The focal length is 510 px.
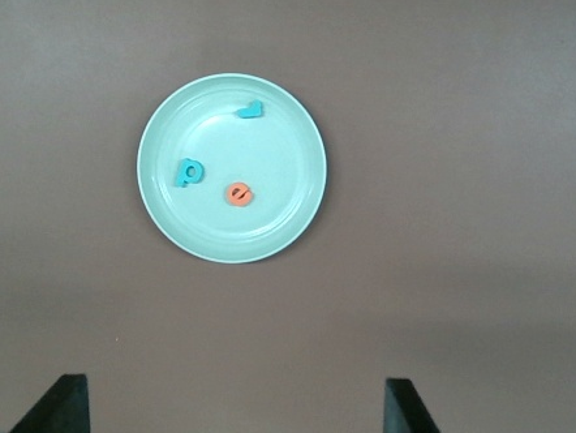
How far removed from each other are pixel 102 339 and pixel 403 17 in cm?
48.8

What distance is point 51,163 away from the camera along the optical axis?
55.0 centimetres

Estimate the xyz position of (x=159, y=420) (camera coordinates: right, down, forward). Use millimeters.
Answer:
(-152, 242, 596)

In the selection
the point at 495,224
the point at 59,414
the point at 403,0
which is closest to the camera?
the point at 59,414

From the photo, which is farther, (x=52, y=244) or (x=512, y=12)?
(x=52, y=244)

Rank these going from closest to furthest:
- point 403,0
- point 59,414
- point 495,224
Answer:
point 59,414, point 403,0, point 495,224

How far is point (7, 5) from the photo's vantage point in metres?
0.524

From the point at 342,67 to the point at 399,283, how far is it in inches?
9.58

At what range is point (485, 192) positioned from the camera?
548mm

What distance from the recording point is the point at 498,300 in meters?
0.566

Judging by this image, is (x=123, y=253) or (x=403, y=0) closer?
(x=403, y=0)

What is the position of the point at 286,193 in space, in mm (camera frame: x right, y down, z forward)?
(-2, -25, 546)

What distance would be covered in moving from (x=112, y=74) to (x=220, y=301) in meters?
0.276

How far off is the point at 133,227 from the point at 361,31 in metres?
0.325

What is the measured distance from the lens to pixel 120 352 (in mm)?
584

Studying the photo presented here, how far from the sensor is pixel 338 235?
55.7 centimetres

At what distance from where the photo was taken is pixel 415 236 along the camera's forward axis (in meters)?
0.556

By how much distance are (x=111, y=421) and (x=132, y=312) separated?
14.0cm

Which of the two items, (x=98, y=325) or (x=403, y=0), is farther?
(x=98, y=325)

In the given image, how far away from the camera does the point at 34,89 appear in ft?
1.763

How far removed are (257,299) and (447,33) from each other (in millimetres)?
351

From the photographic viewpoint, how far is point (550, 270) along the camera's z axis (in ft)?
1.836

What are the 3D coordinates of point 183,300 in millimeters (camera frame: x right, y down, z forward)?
(-119, 95, 572)
